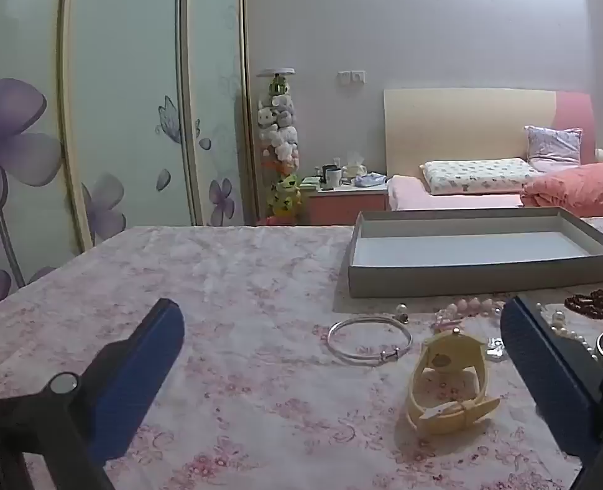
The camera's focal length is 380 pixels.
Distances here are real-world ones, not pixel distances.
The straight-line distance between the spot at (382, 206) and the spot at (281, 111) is 0.81 metres.
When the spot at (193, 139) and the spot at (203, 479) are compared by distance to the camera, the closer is the spot at (203, 479).
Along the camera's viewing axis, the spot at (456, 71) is 2.07 metres out.
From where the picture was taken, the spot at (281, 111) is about 2.17 metres away.
